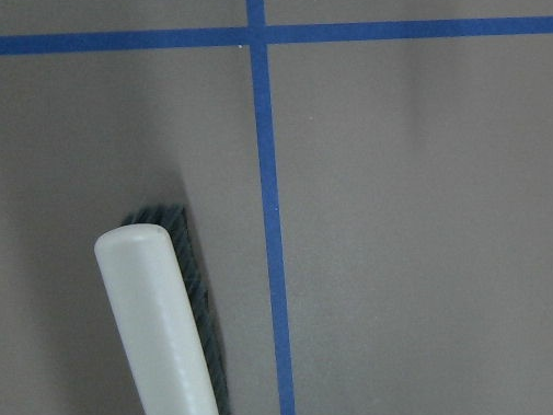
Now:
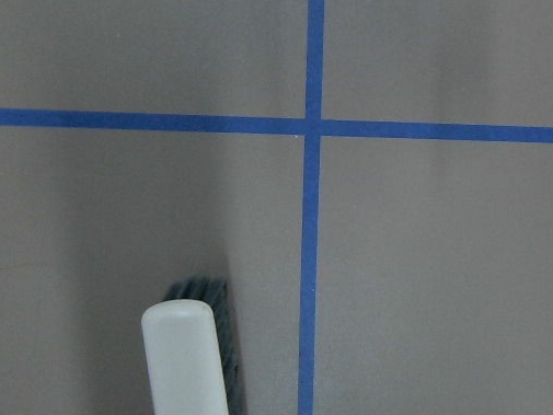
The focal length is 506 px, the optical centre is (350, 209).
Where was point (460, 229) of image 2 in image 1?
[423, 133]
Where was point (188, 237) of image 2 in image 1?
[138, 164]
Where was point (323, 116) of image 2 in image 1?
[267, 22]
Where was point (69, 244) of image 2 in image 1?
[11, 183]
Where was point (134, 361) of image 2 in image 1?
[98, 298]
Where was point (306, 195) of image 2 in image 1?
[258, 110]
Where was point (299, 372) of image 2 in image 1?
[271, 294]
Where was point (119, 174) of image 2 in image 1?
[54, 103]
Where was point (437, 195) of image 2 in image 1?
[396, 99]
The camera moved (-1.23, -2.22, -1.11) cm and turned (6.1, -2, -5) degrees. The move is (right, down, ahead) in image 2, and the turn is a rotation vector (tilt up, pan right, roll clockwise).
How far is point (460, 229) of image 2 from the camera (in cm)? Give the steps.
Same point in image 1: (423, 133)
Lens distortion: small
Corrected for the turn = (423, 133) rotated by (-6.1, 2, 5) degrees = (444, 194)
Disparity in y = 194 - 229 = -35 px
Pixels from centre = 194 - 209 = -15 px
Depth = (focal length · move down - pixels from centre · move ahead) / disparity = (506 · (-2.22) - (-15) · (-1.11)) / (-35) = (-1123.32 - 16.65) / (-35) = -1139.97 / (-35) = 32.6 cm
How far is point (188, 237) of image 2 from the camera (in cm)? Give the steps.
Same point in image 1: (138, 164)
Lens distortion: small
Corrected for the turn = (138, 164) rotated by (-6.1, 2, 5) degrees = (162, 201)
Disparity in y = 201 - 237 = -36 px
Pixels from centre = 201 - 209 = -8 px
Depth = (focal length · move down - pixels from centre · move ahead) / disparity = (506 · (-2.22) - (-8) · (-1.11)) / (-36) = (-1123.32 - 8.88) / (-36) = -1132.2 / (-36) = 31.5 cm
